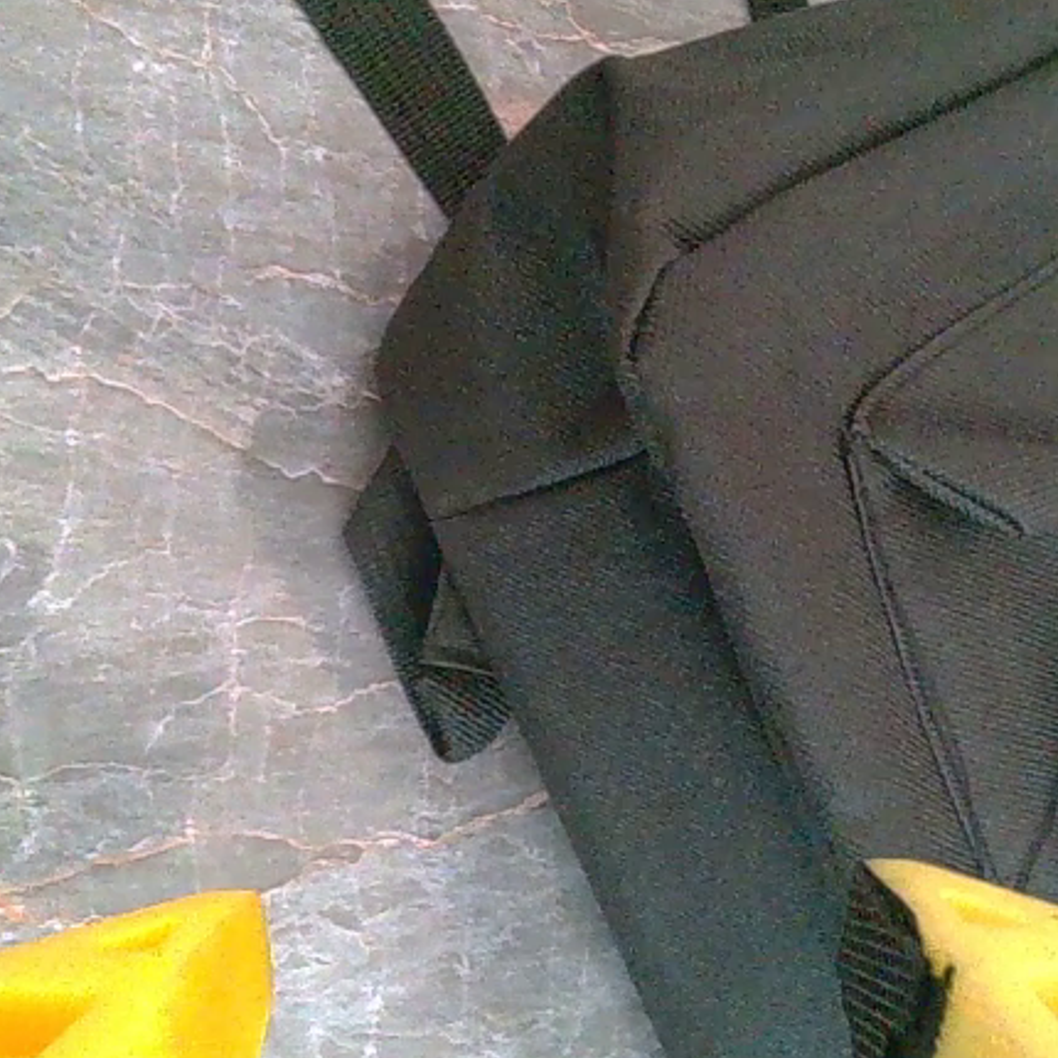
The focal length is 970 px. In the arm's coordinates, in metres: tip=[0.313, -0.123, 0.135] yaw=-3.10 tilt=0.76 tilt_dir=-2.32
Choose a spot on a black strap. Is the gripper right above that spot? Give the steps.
Black strap: pixel (397, 77)
Where the gripper would land: (226, 758)
Gap right in the image: about 0.037 m
Gap up in the image: about 0.154 m
Image right, in the arm's axes = (cos(yaw), sin(yaw)) = (cos(-3.10), sin(-3.10)) = (-0.999, -0.042)
Image up, in the arm's axes = (-sin(yaw), cos(yaw)) = (0.042, -0.999)
Move = gap right * image right + gap up * image up = 0.037 * (-0.999, -0.042) + 0.154 * (0.042, -0.999) = (-0.030, -0.155) m
New position = tip + move = (0.313, -0.123) + (-0.030, -0.155) = (0.283, -0.278) m
Length of the move = sqrt((-0.030)^2 + (-0.155)^2) = 0.158 m
Lined up (within 0.02 m)? 0.158 >= 0.02, so no
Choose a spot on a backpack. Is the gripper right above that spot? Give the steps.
Backpack: pixel (874, 333)
Where the gripper would land: (226, 758)
Gap right in the image: about 0.071 m
Gap up in the image: about 0.072 m
Image right, in the arm's axes = (cos(yaw), sin(yaw)) = (cos(-3.10), sin(-3.10)) = (-0.999, -0.042)
Image up, in the arm's axes = (-sin(yaw), cos(yaw)) = (0.042, -0.999)
Move = gap right * image right + gap up * image up = 0.071 * (-0.999, -0.042) + 0.072 * (0.042, -0.999) = (-0.068, -0.075) m
New position = tip + move = (0.313, -0.123) + (-0.068, -0.075) = (0.245, -0.198) m
Length of the move = sqrt((-0.068)^2 + (-0.075)^2) = 0.101 m
Lined up (within 0.02 m)? 0.101 >= 0.02, so no
